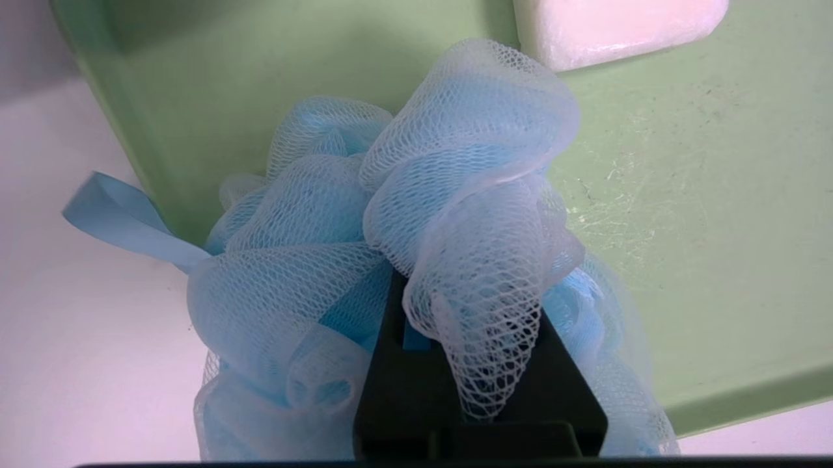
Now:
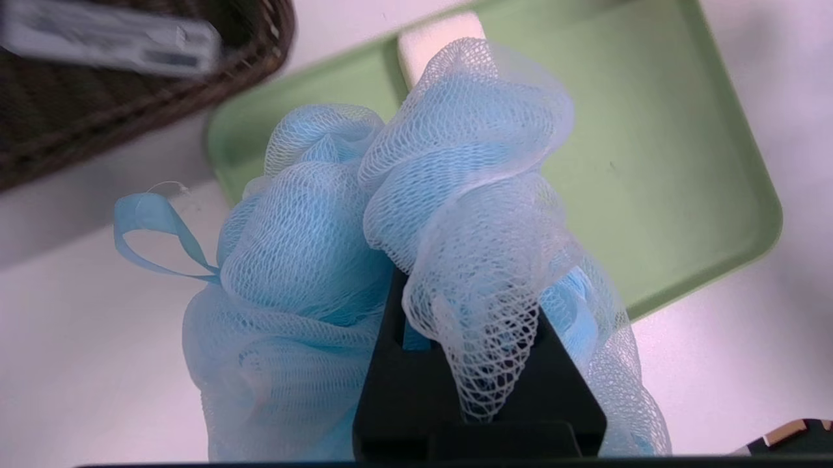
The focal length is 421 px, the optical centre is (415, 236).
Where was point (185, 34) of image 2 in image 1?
out of view
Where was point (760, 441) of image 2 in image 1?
out of view
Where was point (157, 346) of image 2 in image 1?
[24, 343]
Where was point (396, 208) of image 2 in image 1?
moved
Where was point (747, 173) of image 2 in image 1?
out of view
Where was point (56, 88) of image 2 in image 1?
out of view
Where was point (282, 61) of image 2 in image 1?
out of view
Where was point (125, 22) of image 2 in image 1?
out of view
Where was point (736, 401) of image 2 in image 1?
out of view
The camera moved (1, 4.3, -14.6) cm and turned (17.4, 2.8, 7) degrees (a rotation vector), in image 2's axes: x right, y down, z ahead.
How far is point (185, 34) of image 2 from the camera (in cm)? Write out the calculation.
Match in image 1: out of view, so can't triangulate
Depth by eye ≈ 27.0 cm
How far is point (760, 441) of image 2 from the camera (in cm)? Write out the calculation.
Match in image 1: out of view, so can't triangulate
Depth by eye ≈ 33.9 cm
